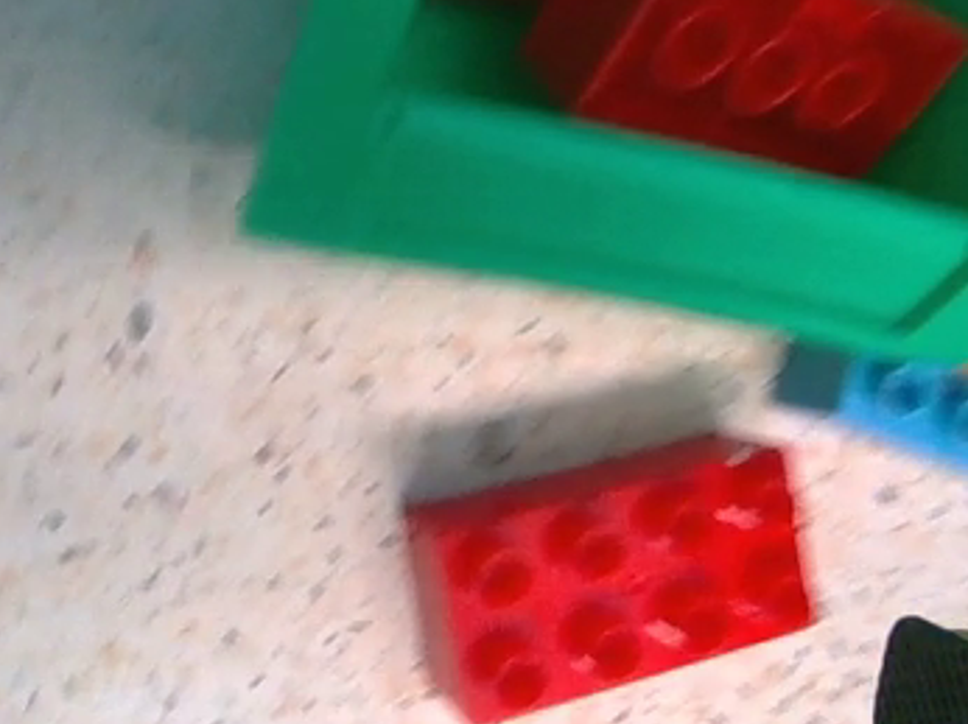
Straight-line range from the fingertips to the red brick located at (605, 574): 8.4 centimeters.
